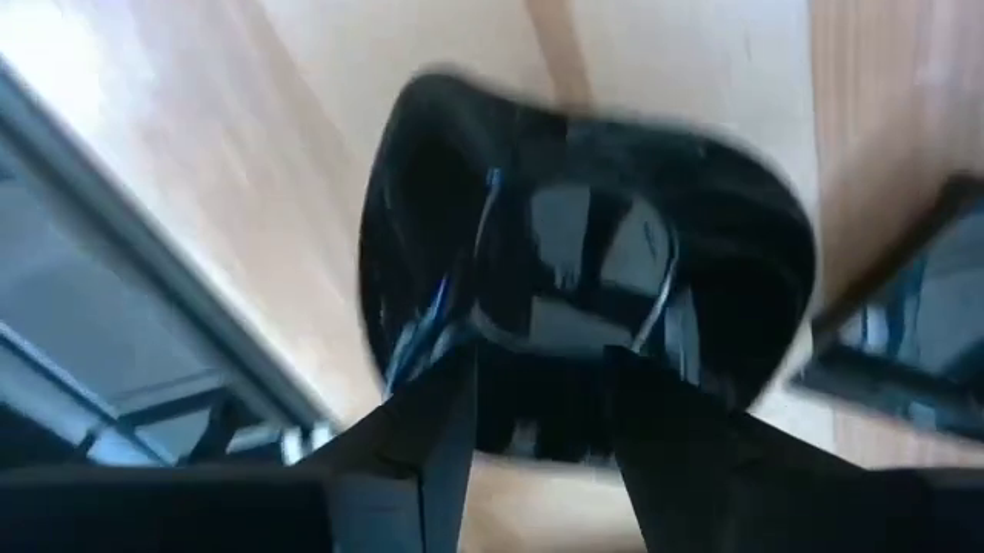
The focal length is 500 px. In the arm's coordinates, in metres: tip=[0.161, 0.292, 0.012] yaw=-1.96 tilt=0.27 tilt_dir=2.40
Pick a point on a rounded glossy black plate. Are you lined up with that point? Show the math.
Rounded glossy black plate: pixel (583, 292)
Where the gripper would land: (540, 364)
Gap right in the image ≈ 0.007 m
Gap up in the image ≈ 0.021 m
Image right, in the arm's axes = (cos(yaw), sin(yaw)) = (cos(-1.96), sin(-1.96)) = (-0.379, -0.925)
Image up, in the arm's axes = (-sin(yaw), cos(yaw)) = (0.925, -0.379)
Move = gap right × image right + gap up × image up = 0.007 × (-0.379, -0.925) + 0.021 × (0.925, -0.379) = (0.017, -0.014) m
Target = tip + move = (0.161, 0.292) + (0.017, -0.014) = (0.178, 0.278) m
Distance to move = √(0.017² + (-0.014)²) = 0.022 m
Lined up (within 0.02 m)? 0.022 ≥ 0.02, so no
